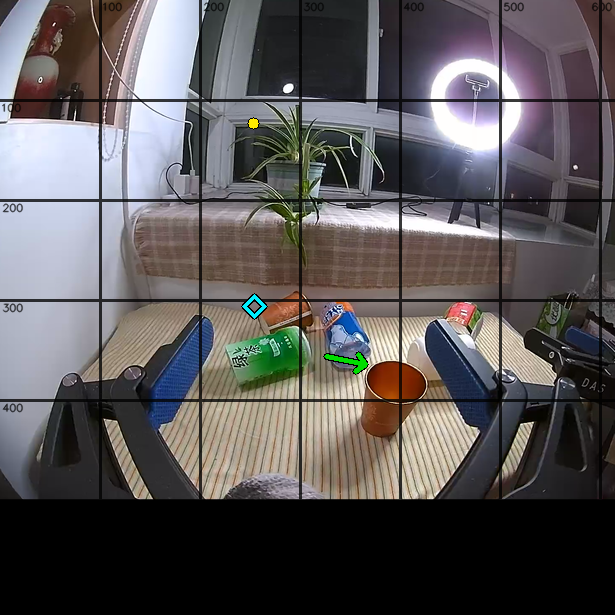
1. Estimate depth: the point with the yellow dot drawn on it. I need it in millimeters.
1013
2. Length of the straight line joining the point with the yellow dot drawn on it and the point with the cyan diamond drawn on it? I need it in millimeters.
846
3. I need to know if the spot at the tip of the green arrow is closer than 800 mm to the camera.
Yes.
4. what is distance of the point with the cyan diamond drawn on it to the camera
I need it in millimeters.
512
